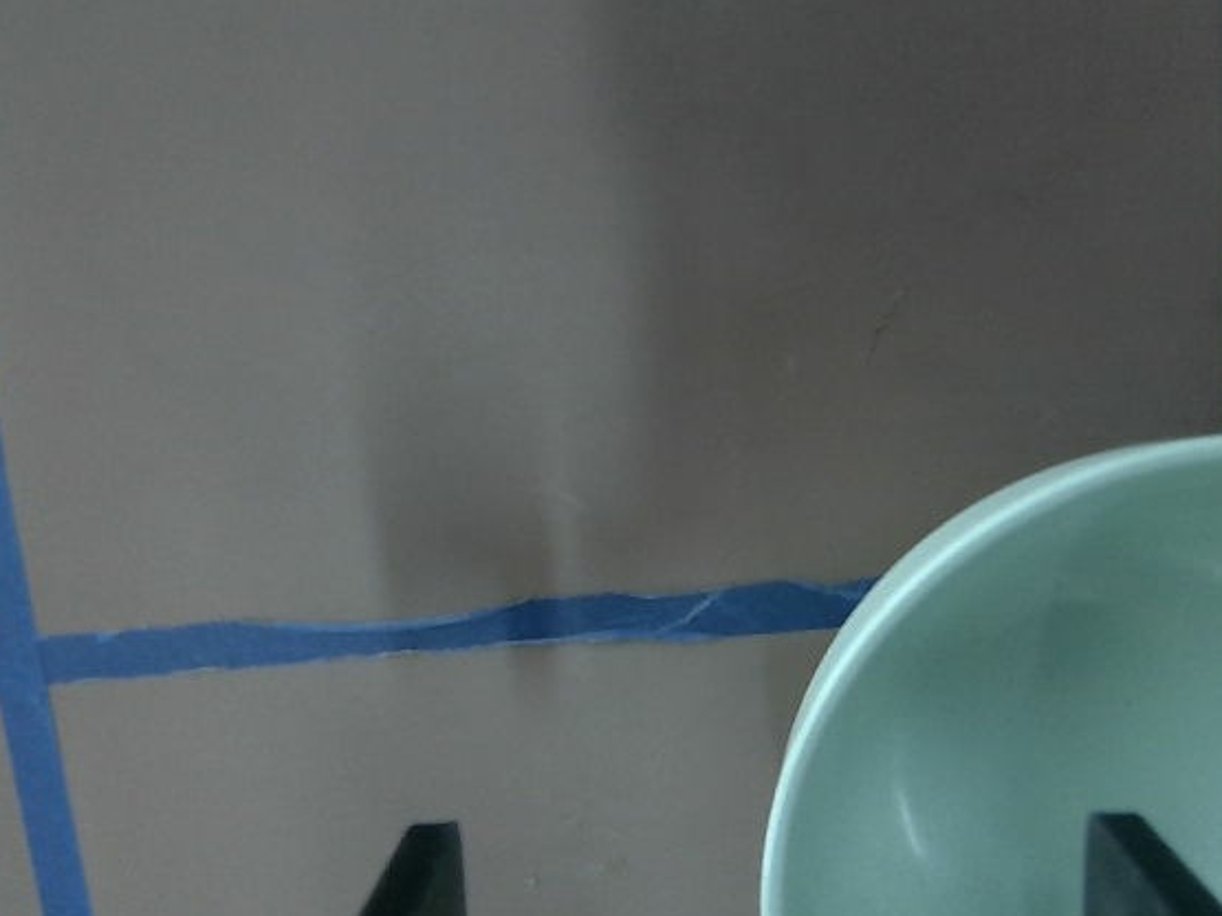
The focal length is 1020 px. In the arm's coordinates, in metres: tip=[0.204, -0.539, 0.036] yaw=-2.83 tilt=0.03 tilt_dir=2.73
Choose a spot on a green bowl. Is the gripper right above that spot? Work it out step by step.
Green bowl: at (1146, 630)
Spot straight below the gripper: (767, 841)
Gap right in the image ≈ 0.072 m
Gap up in the image ≈ 0.024 m
Image right, in the arm's axes = (cos(yaw), sin(yaw)) = (cos(-2.83), sin(-2.83)) = (-0.952, -0.307)
Image up, in the arm's axes = (-sin(yaw), cos(yaw)) = (0.307, -0.952)
Move = gap right * image right + gap up * image up = 0.072 * (-0.952, -0.307) + 0.024 * (0.307, -0.952) = (-0.061, -0.045) m
New position = tip + move = (0.204, -0.539) + (-0.061, -0.045) = (0.143, -0.584) m
Distance to move = sqrt((-0.061)^2 + (-0.045)^2) = 0.076 m
Lined up (within 0.02 m)? 0.076 >= 0.02, so no
